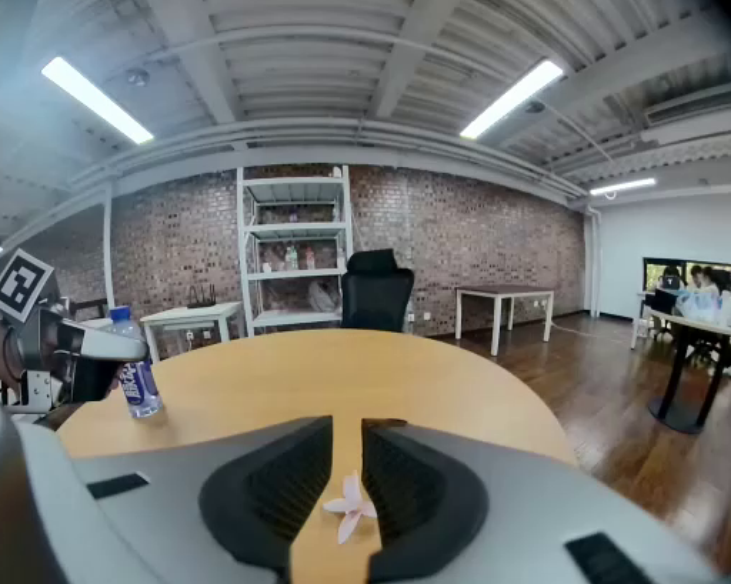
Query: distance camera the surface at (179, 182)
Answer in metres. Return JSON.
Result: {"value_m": 1.91}
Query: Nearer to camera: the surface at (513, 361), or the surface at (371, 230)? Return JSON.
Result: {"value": "surface at (513, 361)"}
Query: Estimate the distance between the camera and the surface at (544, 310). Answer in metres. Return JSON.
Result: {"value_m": 3.29}
